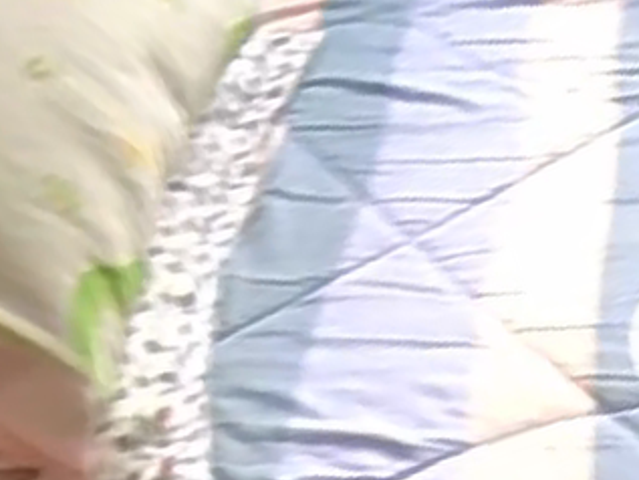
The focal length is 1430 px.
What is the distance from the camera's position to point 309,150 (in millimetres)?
1469

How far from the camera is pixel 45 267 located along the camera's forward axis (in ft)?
3.544

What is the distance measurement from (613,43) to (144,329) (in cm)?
65.8

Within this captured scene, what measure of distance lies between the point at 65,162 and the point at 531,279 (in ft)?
1.382

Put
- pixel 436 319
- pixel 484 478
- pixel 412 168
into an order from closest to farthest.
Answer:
1. pixel 484 478
2. pixel 436 319
3. pixel 412 168

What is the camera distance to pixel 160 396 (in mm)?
1153

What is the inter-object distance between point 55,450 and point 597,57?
764 mm

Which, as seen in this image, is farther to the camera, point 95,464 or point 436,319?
point 436,319

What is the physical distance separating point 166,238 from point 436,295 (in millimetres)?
245

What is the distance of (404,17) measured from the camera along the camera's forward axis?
1.664m

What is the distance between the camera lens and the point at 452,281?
4.203 feet

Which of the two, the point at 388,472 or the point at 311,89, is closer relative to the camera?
the point at 388,472

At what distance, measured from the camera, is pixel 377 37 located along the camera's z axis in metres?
1.627

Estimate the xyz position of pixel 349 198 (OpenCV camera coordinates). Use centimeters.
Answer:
(3.0, -4.1, 140.5)

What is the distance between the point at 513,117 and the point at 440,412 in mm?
455

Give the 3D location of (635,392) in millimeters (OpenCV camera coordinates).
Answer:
(254, 122, 1142)

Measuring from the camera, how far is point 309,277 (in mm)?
1313

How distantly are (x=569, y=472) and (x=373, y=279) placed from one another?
0.304 meters

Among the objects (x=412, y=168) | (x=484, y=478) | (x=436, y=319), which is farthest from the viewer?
(x=412, y=168)

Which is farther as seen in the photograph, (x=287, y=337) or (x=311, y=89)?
(x=311, y=89)

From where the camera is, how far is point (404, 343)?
121.8 centimetres

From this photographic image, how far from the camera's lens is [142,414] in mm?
1133

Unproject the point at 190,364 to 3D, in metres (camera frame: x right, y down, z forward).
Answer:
(-0.109, 0.104, 1.200)
